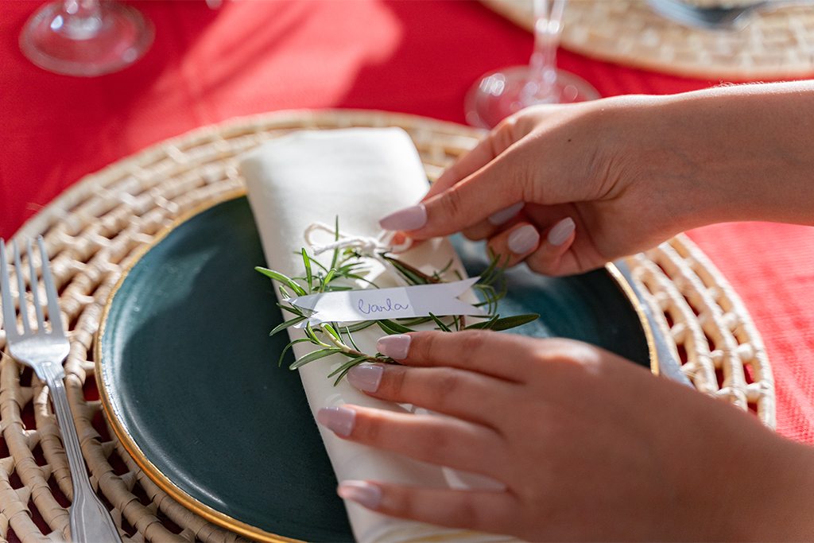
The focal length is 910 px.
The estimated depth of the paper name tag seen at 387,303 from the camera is 0.404 m.
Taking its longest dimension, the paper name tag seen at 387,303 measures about 0.087 m.
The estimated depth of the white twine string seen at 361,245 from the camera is 0.432 m.
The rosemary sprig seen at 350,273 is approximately 0.066 m in width.
